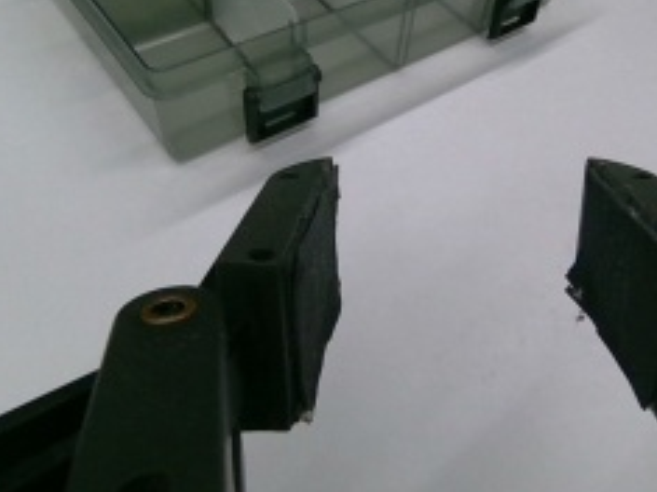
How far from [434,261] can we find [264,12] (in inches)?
4.05

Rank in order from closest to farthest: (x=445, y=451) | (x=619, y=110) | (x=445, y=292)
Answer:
(x=445, y=451)
(x=445, y=292)
(x=619, y=110)

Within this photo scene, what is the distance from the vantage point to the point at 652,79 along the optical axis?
0.815ft

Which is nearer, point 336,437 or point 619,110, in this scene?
point 336,437

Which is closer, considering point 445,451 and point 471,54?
point 445,451

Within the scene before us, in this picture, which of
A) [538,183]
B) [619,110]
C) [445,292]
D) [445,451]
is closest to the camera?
[445,451]

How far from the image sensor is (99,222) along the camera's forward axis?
19.9 centimetres

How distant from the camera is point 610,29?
267 millimetres

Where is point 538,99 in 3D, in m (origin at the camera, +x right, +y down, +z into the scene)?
(0.087, -0.061, 0.238)

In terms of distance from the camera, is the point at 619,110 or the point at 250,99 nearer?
the point at 250,99

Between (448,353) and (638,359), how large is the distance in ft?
0.311

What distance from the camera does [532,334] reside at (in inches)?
7.09

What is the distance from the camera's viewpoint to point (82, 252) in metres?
0.193

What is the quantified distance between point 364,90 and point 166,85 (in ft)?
0.274

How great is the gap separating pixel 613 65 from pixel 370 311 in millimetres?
167

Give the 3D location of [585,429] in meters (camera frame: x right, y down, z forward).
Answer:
(0.072, 0.052, 0.164)

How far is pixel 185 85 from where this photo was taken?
183mm

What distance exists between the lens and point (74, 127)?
0.221 m

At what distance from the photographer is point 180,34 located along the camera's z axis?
248mm

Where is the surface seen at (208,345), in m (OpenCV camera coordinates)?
(-0.013, 0.011, 0.072)

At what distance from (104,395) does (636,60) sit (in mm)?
268

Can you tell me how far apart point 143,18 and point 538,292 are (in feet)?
0.576

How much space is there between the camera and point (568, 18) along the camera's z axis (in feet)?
0.886
